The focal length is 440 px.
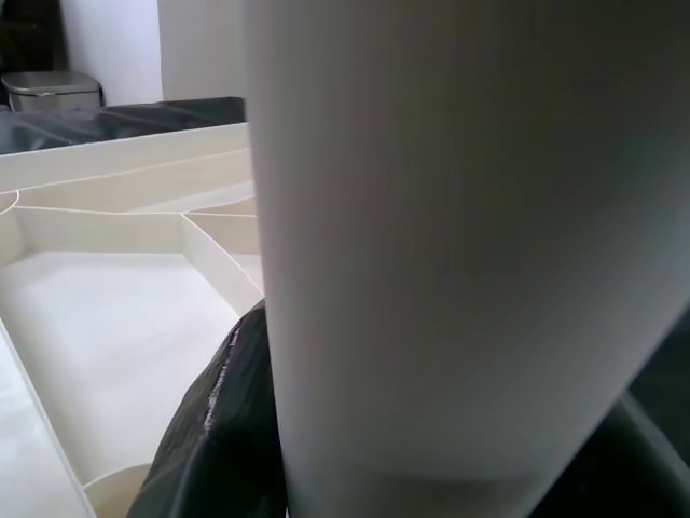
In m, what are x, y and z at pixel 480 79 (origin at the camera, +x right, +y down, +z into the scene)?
(0.012, -0.016, 0.039)

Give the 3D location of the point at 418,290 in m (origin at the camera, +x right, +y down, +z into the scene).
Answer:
(0.008, 0.004, 0.049)

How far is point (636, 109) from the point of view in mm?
40

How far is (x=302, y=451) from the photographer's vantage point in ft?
0.191

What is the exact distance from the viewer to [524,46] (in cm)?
3.8

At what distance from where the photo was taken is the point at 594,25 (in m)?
0.037

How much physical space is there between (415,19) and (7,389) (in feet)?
0.502

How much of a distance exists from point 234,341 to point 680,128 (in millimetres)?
62

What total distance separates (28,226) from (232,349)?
0.708 feet

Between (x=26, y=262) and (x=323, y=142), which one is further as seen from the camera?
(x=26, y=262)

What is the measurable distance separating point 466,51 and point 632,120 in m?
0.017

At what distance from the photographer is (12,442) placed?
0.118 meters

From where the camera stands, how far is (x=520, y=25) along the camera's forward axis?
1.45 inches

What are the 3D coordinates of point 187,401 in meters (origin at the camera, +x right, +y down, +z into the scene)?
(-0.023, 0.021, 0.062)

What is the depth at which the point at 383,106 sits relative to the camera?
0.138ft

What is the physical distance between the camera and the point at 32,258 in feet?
0.721

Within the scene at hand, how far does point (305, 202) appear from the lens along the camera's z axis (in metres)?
0.050

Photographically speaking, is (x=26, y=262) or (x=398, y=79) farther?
(x=26, y=262)

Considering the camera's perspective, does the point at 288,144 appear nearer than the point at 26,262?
Yes

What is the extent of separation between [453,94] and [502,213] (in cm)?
1.3
